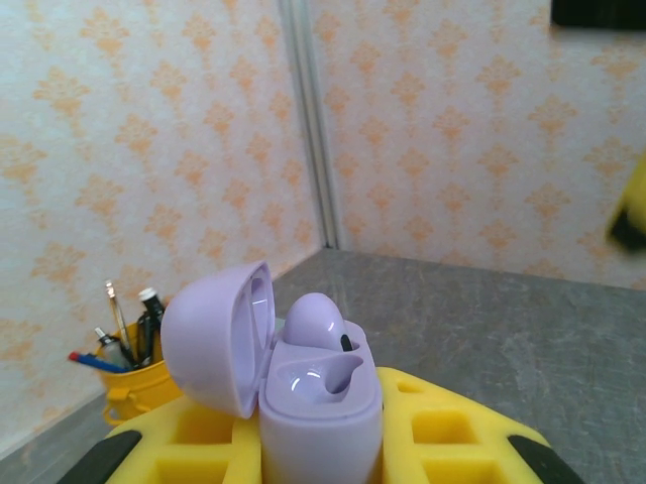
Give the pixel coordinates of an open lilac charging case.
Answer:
(321, 403)

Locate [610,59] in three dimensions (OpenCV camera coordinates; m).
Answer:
(0.361, -0.226, 0.486)

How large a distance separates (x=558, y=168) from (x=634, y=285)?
197 mm

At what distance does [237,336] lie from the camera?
66mm

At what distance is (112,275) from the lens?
1.703 ft

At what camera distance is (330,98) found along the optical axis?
746 millimetres

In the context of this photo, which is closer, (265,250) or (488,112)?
(488,112)

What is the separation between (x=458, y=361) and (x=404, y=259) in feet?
0.919

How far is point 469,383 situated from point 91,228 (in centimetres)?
47.7

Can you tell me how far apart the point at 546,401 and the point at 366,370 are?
0.383 m

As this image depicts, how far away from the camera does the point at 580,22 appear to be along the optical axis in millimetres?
171

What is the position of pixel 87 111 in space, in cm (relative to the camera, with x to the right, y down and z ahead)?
(-28.0, -16.0, 47.7)

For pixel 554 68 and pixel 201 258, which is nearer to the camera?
pixel 554 68

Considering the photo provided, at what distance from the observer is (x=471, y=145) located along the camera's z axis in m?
0.625

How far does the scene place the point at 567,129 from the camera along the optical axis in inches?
21.20

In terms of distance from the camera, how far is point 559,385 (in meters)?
0.380

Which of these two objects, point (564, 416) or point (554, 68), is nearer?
point (564, 416)

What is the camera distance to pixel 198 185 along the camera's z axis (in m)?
0.610
